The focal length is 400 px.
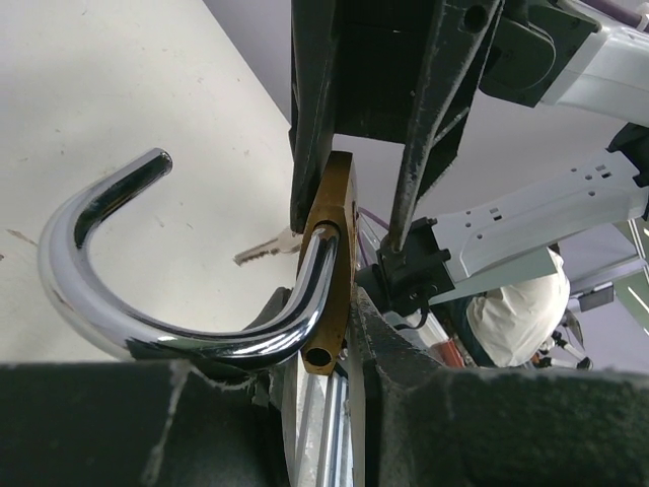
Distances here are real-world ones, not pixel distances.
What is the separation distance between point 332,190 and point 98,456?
0.338ft

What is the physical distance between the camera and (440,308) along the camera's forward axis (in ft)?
6.602

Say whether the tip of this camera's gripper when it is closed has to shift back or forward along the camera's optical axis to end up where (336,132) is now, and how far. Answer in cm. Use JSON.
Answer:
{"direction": "forward", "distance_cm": 4.8}

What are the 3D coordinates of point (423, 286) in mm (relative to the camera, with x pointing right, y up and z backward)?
(107, -43, -434)

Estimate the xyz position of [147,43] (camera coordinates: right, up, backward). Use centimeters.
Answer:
(-17.6, 20.3, -39.0)

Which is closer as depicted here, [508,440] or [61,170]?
[508,440]

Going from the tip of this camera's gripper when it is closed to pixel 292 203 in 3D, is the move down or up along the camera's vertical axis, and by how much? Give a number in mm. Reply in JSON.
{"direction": "up", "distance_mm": 33}

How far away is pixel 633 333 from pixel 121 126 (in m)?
3.562

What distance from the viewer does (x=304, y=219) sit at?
0.141 meters

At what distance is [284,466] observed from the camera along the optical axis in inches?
3.37

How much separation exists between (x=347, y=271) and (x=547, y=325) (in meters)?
2.035

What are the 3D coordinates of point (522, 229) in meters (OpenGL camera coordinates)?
(0.202, 0.018, -0.403)

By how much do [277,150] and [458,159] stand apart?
0.337 meters

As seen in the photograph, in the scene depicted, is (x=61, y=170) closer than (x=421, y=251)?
Yes

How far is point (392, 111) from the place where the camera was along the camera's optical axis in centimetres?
18.6

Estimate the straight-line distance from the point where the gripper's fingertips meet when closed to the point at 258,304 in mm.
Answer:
218

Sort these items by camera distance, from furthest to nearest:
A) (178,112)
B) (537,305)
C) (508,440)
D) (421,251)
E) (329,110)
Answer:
(537,305)
(421,251)
(178,112)
(329,110)
(508,440)

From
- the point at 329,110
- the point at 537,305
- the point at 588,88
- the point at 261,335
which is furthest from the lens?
the point at 537,305

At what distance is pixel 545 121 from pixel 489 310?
1.370 metres

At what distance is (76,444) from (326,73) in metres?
0.132

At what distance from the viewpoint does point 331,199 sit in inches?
4.66

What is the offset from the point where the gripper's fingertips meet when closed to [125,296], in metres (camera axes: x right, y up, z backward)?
(-0.123, -0.012, -0.093)

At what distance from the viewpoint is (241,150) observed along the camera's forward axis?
46.5 centimetres

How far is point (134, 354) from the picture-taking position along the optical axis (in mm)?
57

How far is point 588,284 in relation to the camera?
2.674m

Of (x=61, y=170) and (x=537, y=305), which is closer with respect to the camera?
(x=61, y=170)

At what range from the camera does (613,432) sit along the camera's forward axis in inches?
1.21
